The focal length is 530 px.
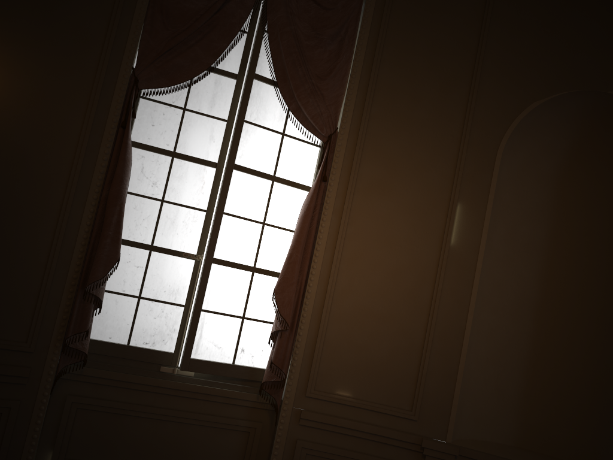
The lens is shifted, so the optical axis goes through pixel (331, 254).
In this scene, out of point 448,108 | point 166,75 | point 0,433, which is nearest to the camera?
point 0,433

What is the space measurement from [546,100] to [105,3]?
272 cm

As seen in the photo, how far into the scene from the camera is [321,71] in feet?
11.4

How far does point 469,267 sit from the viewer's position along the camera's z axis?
329cm

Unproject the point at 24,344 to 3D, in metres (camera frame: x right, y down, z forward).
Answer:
(-1.66, 0.49, 2.88)

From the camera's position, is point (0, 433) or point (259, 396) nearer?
point (0, 433)

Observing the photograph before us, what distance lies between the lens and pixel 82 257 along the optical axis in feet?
9.91

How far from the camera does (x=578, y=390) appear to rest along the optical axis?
335 centimetres

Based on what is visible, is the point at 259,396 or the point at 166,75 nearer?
the point at 166,75

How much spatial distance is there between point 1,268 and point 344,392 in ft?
6.73

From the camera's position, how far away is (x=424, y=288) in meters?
3.32

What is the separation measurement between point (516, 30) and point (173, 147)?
2353mm

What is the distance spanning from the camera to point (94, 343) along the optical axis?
10.6 feet

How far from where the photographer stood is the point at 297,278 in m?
3.27

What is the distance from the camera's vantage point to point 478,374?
3.42 metres

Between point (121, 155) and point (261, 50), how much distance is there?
1182 mm

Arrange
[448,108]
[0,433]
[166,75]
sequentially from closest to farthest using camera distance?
[0,433] → [166,75] → [448,108]

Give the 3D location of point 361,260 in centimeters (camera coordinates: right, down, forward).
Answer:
(20, 4, 338)

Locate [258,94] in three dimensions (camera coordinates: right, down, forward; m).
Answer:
(-0.48, -1.05, 3.51)

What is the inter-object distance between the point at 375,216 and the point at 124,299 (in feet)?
5.47

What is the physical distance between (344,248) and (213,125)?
1195 mm

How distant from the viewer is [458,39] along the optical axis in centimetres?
350

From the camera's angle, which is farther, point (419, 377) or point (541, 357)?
point (541, 357)
